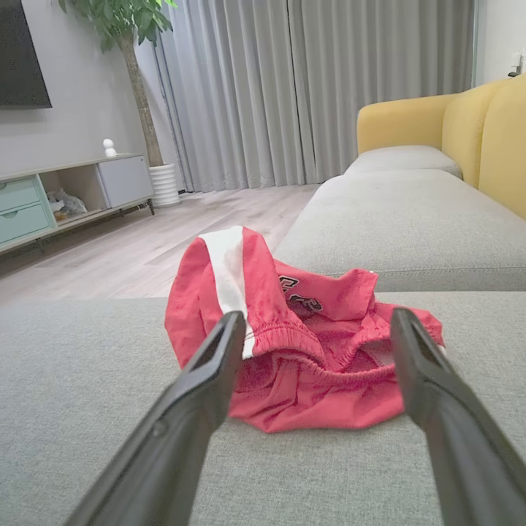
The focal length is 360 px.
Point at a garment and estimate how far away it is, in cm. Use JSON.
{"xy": [314, 382], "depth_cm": 25.6}
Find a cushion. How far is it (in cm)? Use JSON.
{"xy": [405, 223], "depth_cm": 73.4}
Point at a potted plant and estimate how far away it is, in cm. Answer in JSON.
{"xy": [123, 19], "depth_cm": 273.4}
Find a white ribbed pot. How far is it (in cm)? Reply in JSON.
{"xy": [161, 172], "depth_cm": 315.8}
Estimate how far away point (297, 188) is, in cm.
362.0
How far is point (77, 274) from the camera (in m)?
1.820
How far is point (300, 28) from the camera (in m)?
3.176
